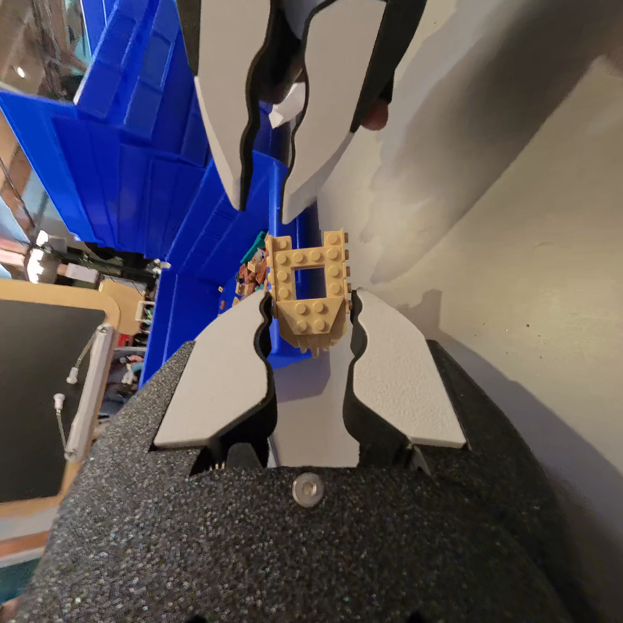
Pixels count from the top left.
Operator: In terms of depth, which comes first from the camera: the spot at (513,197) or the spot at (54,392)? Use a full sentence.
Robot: The spot at (513,197) and the spot at (54,392) differ in depth, and the closer of them is the spot at (513,197).
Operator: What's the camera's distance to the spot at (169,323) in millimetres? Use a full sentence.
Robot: Relative to the camera, the spot at (169,323) sits at a depth of 421 millimeters.
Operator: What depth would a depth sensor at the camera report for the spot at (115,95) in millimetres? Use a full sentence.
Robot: The range from the camera to the spot at (115,95) is 252 millimeters.
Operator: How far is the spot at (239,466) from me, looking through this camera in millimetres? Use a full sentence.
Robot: The distance from the camera to the spot at (239,466) is 56 millimeters.
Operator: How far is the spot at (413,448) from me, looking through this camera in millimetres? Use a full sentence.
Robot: The spot at (413,448) is at a depth of 62 millimeters.
